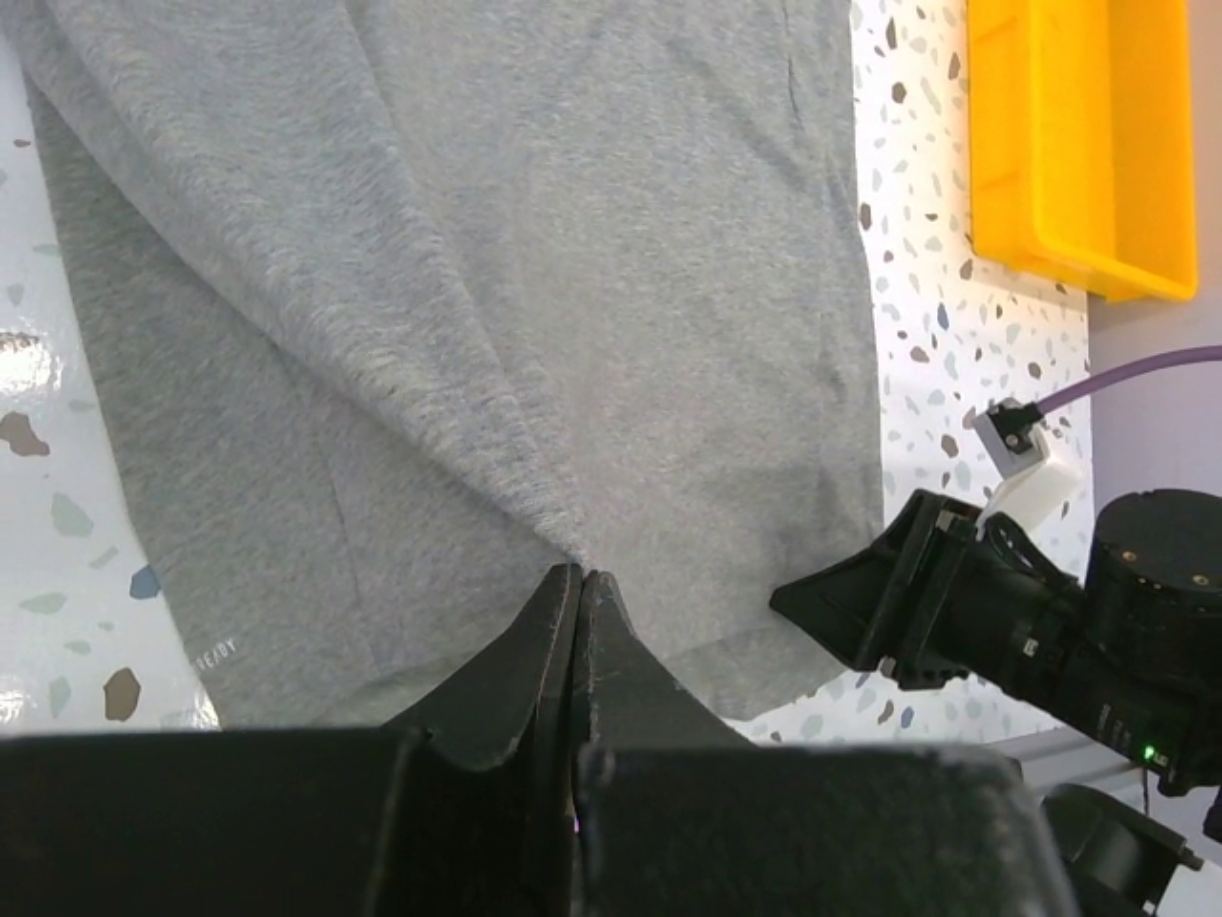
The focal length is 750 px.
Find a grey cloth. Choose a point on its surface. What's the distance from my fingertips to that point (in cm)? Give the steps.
Where the fingertips would meet: at (582, 587), depth ≈ 14.8 cm
Grey cloth: at (527, 352), depth ≈ 39.0 cm
Forward = object depth - fingertip depth = 39.0 - 14.8 = 24.2 cm
Right of the fingertips ≈ -4.2 cm
Down from the fingertips ≈ -8.3 cm
Straight-line distance = √(forward² + right² + down²) = √(24.2² + (-4.2)² + (-8.3)²) = 25.9 cm
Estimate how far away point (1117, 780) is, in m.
0.622
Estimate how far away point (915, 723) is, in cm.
52.6
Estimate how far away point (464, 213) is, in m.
0.381
